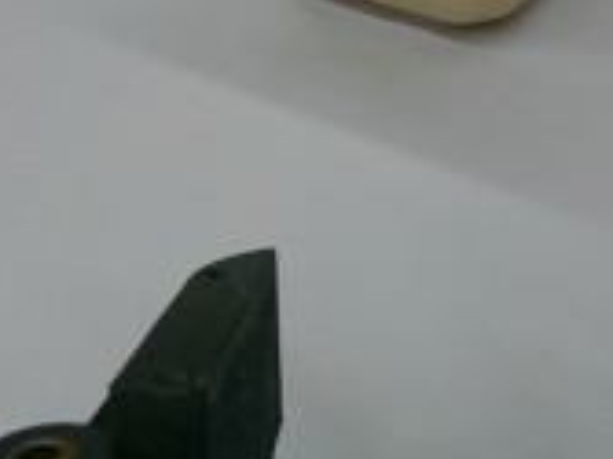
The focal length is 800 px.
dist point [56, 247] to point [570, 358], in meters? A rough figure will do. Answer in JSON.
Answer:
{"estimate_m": 0.12}
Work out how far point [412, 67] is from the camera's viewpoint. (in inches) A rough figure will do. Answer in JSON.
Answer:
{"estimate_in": 9}
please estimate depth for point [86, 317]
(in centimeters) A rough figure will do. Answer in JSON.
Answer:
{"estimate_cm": 18}
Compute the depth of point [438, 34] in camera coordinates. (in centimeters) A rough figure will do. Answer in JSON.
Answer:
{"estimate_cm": 25}
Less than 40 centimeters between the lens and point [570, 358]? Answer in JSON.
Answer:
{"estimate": true}
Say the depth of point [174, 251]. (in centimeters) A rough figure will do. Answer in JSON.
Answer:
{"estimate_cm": 19}
